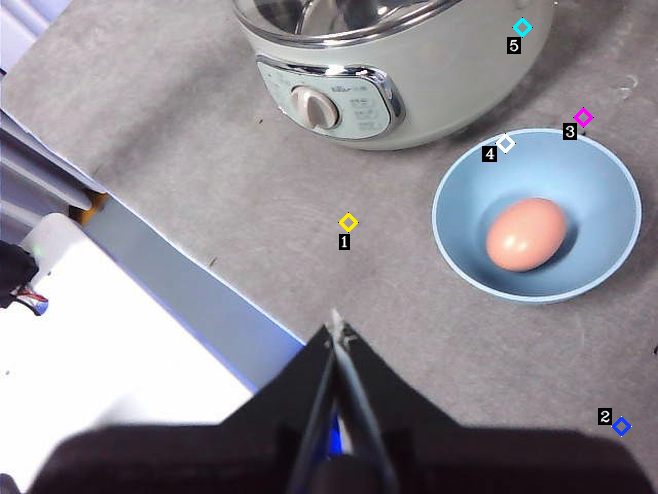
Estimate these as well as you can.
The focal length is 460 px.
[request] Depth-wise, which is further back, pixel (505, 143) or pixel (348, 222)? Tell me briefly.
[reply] Pixel (348, 222).
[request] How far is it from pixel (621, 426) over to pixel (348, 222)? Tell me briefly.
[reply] Around 0.239m, point to point.
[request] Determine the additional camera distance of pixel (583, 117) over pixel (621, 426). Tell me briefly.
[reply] Estimated 0.086m.
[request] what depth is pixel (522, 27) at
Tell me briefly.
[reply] Maybe 0.318m.
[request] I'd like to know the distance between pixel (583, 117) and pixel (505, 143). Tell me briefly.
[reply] Roughly 0.093m.
